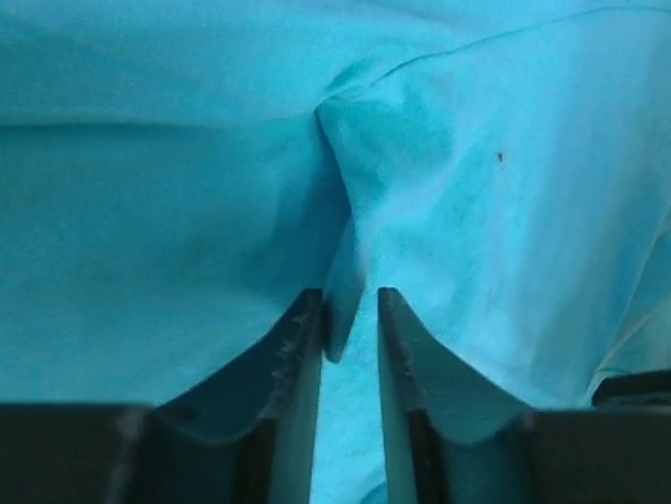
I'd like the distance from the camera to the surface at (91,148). About 115 mm
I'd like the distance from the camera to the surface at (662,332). About 271 mm
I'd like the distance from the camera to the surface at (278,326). About 116 mm
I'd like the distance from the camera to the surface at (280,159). About 139 mm
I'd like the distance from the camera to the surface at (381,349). About 135 mm
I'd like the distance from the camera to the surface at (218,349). About 144 mm
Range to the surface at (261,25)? About 117 mm
